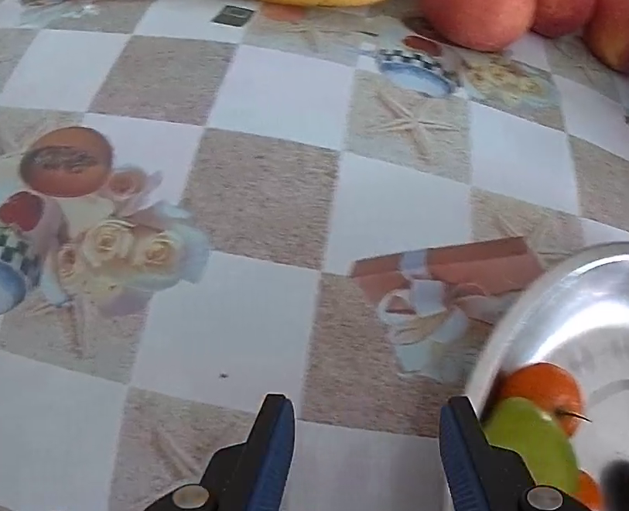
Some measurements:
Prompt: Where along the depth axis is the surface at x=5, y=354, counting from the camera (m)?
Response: 0.167 m

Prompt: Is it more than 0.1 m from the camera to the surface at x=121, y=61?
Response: yes

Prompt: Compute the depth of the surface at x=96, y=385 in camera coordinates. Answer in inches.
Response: 6.6 in

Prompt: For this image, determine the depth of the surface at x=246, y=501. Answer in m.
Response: 0.072 m

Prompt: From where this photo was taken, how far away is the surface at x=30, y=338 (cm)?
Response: 17.2 cm

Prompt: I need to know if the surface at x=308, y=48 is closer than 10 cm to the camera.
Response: no

